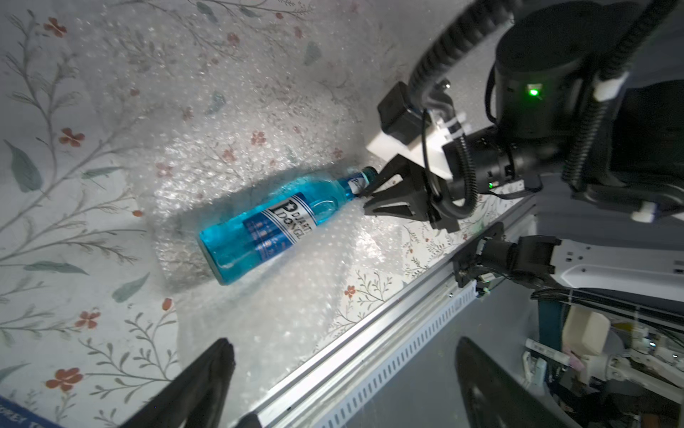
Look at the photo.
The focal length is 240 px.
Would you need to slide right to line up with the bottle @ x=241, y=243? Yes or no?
No.
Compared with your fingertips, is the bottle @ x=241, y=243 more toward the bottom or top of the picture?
Top.
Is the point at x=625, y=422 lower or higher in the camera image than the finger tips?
Lower.
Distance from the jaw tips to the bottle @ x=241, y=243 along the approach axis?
Approximately 115 millimeters.
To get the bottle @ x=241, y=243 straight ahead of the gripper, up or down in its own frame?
Down.
